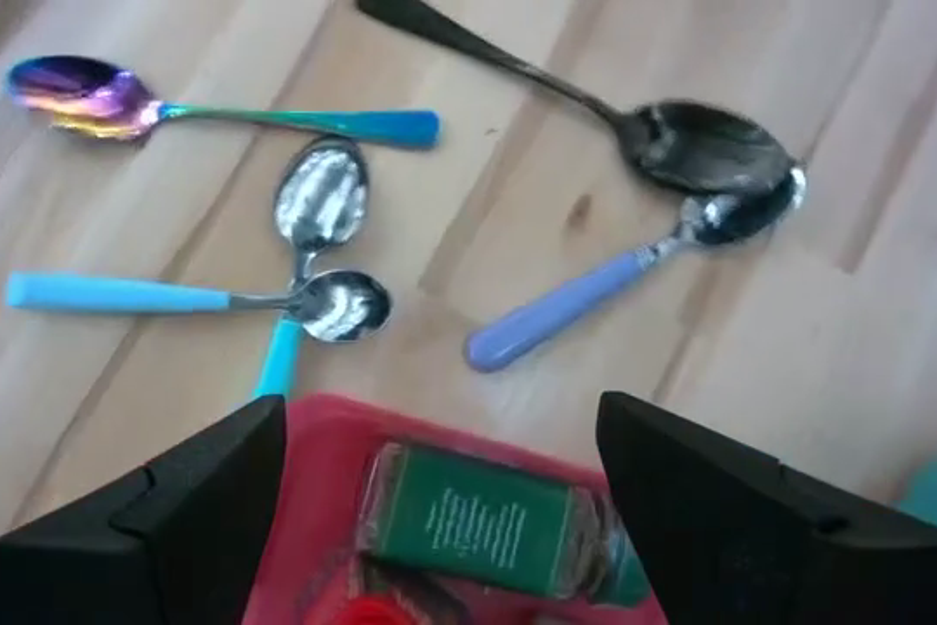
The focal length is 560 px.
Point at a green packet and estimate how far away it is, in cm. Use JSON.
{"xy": [478, 523], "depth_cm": 19.5}
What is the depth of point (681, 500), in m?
0.080
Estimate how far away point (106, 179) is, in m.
0.242
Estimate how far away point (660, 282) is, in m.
0.255
